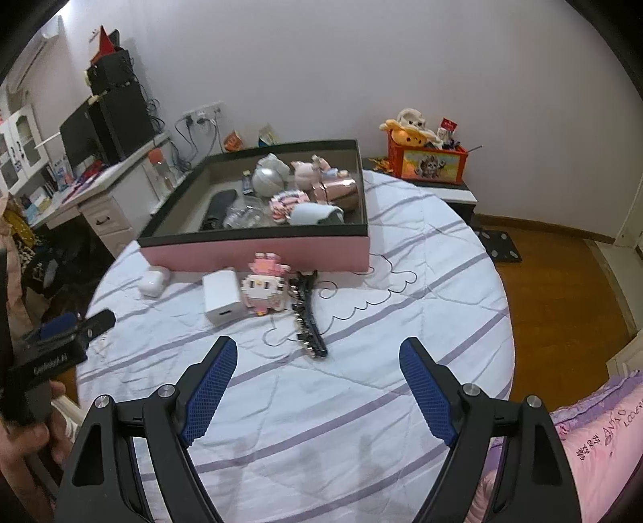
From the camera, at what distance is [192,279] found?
0.899 feet

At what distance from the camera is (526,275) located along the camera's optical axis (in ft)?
3.397

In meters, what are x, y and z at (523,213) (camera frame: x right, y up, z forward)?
(1.402, 0.423, 1.204)

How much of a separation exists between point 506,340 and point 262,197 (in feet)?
1.208

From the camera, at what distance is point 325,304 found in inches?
9.22

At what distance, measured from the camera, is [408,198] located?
0.325 m

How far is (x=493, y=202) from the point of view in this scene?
1202mm

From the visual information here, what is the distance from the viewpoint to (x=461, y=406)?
64 millimetres

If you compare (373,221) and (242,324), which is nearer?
(242,324)

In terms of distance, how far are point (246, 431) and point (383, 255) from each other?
8.62 inches

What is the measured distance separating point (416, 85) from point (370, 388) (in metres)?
1.200

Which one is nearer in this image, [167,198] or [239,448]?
[239,448]

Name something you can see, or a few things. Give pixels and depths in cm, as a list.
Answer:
- white charger block (222, 297): 23.0 cm
- black hair clip (310, 326): 21.4 cm
- white earbud case (152, 283): 25.8 cm

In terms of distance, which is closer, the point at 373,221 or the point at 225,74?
the point at 373,221

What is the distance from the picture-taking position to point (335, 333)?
21.3 centimetres

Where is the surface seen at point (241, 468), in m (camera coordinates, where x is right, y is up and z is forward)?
(-0.058, -0.146, 0.140)

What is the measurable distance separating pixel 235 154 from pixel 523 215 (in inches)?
69.81

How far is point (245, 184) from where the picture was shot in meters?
0.362
